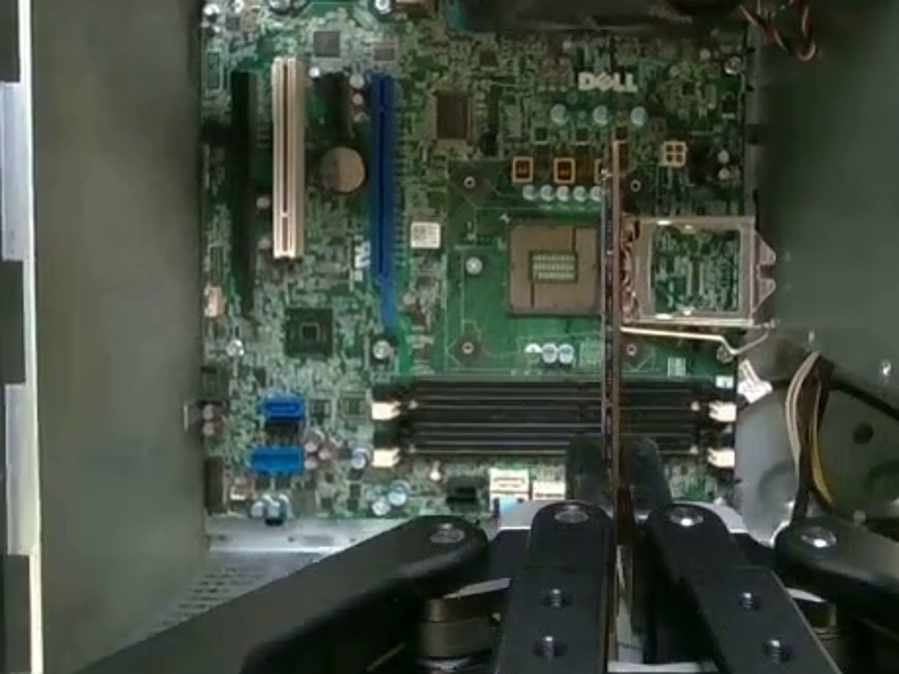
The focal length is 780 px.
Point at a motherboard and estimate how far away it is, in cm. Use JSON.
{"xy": [404, 249], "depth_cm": 35.2}
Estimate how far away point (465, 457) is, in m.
0.357
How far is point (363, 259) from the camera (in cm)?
35.2
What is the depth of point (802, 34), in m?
0.290
